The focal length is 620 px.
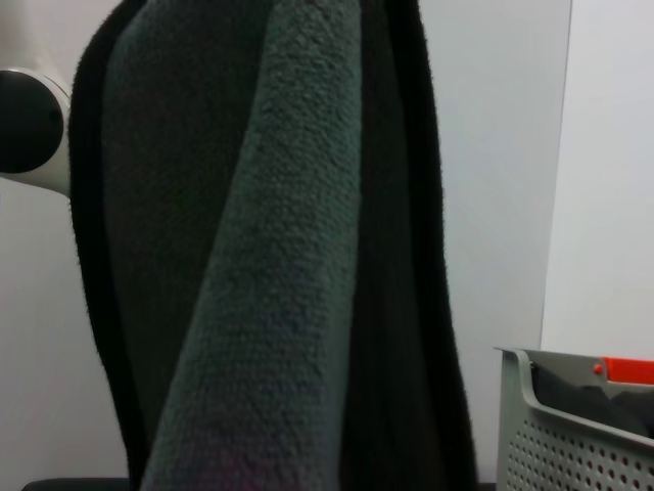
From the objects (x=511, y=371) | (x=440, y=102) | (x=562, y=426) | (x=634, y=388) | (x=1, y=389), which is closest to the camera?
(x=562, y=426)

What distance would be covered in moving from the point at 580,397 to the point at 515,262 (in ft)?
1.464

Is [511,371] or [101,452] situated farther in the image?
[101,452]

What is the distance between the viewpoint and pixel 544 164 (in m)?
0.887

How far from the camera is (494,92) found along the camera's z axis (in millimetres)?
874

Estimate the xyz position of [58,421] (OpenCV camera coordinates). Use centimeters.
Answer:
(-30.6, 19.5, 69.7)

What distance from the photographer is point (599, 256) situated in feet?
2.547

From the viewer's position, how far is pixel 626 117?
76.8 cm

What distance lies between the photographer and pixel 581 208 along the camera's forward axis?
2.712ft

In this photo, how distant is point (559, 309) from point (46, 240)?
64.4cm

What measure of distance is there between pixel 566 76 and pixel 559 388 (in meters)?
0.595

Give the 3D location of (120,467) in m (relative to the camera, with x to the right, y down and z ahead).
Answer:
(-0.240, 0.248, 0.702)

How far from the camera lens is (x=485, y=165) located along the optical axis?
34.06 inches

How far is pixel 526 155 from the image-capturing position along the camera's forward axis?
0.883m

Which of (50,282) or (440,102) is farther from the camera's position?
(440,102)

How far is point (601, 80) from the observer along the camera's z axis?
82.4 centimetres

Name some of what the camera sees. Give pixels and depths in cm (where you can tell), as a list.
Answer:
- storage box (572, 431): 40.2 cm
- towel (277, 287)

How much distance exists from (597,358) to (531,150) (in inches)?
15.57
